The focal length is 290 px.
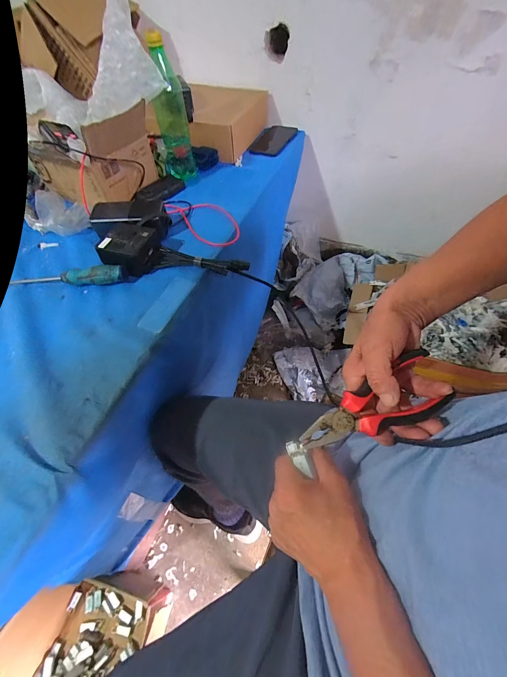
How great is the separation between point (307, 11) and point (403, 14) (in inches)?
8.01

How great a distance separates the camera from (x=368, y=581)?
0.735ft

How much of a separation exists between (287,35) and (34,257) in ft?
2.54

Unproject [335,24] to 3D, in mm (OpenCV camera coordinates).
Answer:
(182, -693, 634)

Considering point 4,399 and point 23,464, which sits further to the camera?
point 4,399

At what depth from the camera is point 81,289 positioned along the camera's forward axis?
1.538 ft

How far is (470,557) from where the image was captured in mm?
192

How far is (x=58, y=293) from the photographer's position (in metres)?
0.47

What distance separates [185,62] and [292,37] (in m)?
0.33

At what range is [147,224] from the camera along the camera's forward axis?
0.50 metres

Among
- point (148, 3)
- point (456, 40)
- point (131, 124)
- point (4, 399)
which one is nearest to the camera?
point (4, 399)

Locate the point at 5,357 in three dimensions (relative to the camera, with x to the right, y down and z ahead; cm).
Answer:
(-34.0, 2.5, 39.4)

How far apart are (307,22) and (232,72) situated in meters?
0.25

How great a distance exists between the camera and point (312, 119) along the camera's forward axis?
2.543 ft

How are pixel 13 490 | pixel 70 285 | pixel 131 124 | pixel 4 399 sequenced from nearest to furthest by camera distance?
1. pixel 13 490
2. pixel 4 399
3. pixel 70 285
4. pixel 131 124

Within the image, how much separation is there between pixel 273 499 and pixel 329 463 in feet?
0.22

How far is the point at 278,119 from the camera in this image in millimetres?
810

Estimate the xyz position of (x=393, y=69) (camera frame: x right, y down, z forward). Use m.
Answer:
(0.323, -0.620, 0.662)

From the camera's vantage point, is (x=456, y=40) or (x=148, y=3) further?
(x=148, y=3)

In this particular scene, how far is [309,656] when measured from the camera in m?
0.26

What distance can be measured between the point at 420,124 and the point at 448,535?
876mm

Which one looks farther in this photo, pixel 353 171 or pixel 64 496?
pixel 353 171

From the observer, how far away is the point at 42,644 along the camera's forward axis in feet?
2.17
